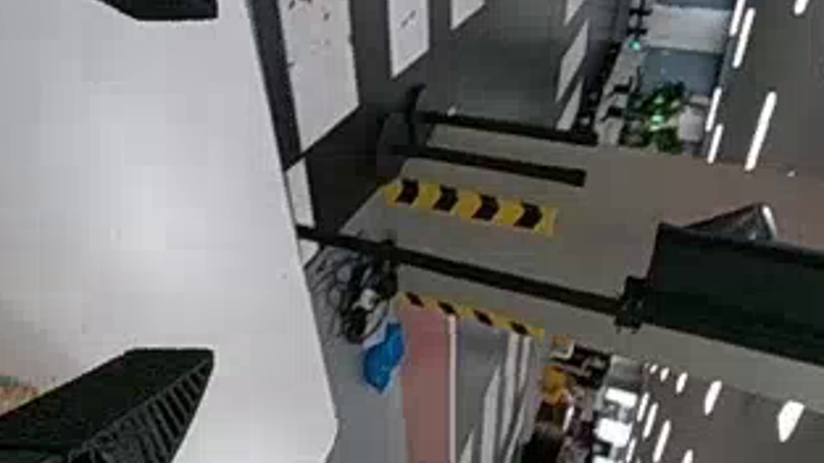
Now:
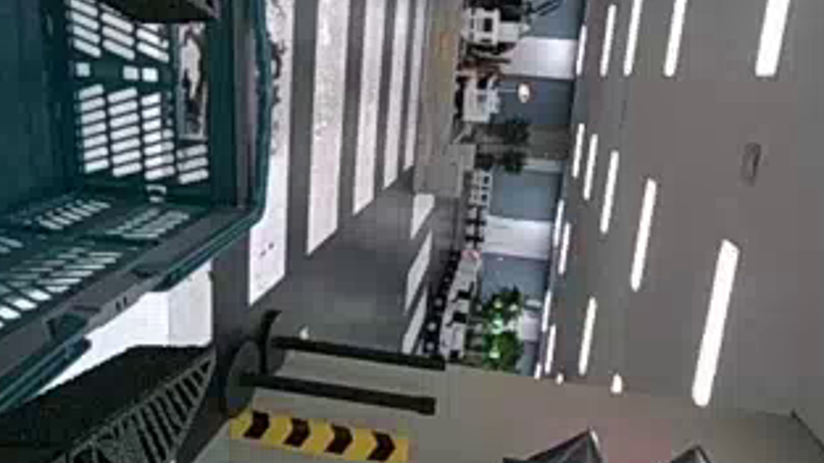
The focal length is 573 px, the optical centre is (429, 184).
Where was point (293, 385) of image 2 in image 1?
[442, 155]
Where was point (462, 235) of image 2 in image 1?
[622, 26]
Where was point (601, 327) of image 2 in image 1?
[779, 123]
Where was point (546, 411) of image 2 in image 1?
[709, 189]
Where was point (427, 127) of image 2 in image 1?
out of view
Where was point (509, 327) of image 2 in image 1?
[669, 124]
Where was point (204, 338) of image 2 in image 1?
[348, 107]
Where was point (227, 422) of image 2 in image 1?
[380, 188]
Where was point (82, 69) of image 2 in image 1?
out of view
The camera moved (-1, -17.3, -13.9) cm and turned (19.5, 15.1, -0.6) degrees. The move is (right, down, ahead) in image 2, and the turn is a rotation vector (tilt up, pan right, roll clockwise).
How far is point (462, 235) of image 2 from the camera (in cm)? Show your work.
In image 1: (622, 26)
Lens distortion: small
Corrected for the turn = (622, 26) rotated by (-19.5, -15.1, 0.6) degrees = (460, 230)
Shift in y = 230 − 235 = -5 px, too small to triangulate
Estimated depth ≈ 1398.4 cm
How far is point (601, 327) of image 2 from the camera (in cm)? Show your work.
In image 1: (779, 123)
Lens distortion: small
Corrected for the turn = (779, 123) rotated by (-19.5, -15.1, 0.6) degrees = (601, 320)
Shift in y = 320 − 327 = -7 px, too small to triangulate
Estimated depth ≈ 783.8 cm
